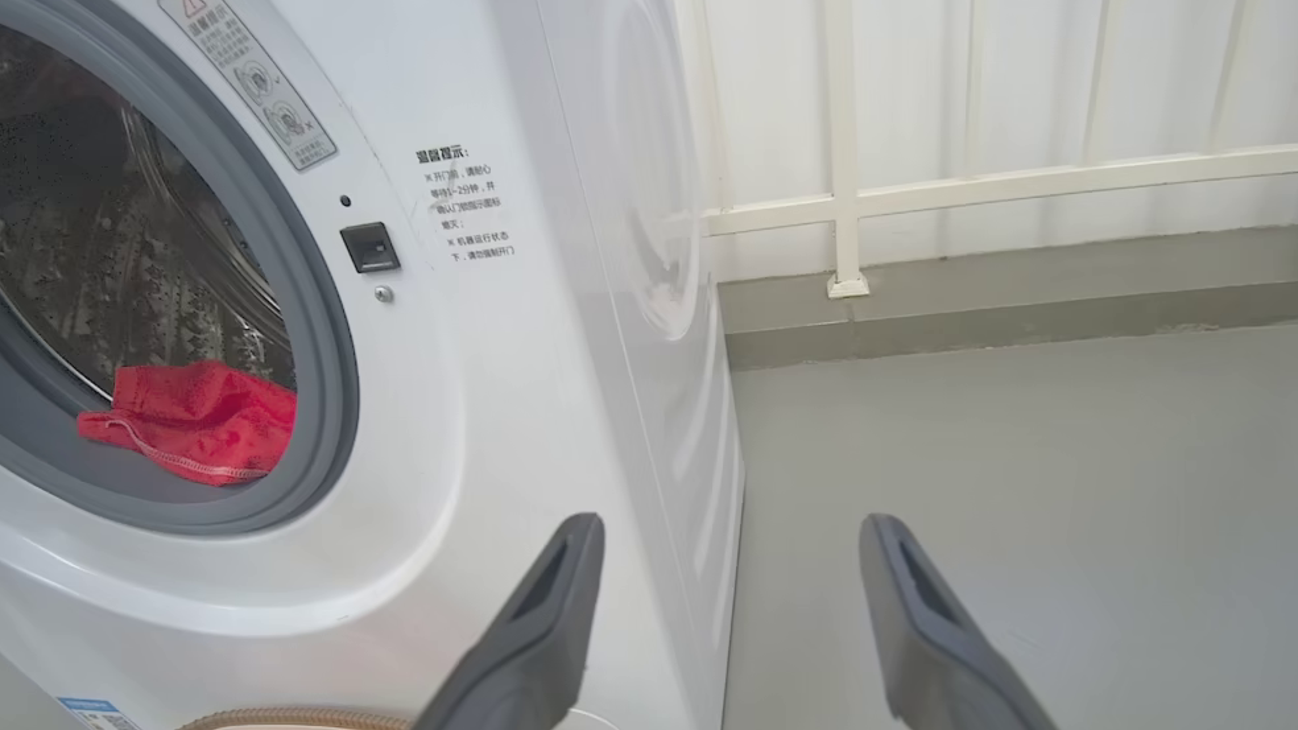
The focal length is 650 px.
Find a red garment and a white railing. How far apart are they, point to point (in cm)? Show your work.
Red garment: pixel (199, 413), depth ≈ 46.1 cm
White railing: pixel (1219, 163), depth ≈ 91.5 cm
Gap across the image ≈ 116.4 cm
Depth gap = 91.5 − 46.1 = 45.4 cm
Straight-line distance = √(gap across the image² + depth gap²) = √(116.4² + 45.4²) = 124.9 cm
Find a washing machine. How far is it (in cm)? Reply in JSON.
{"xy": [298, 166], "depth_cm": 27.8}
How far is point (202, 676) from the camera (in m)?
0.486
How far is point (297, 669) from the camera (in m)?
0.464
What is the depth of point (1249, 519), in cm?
63.5
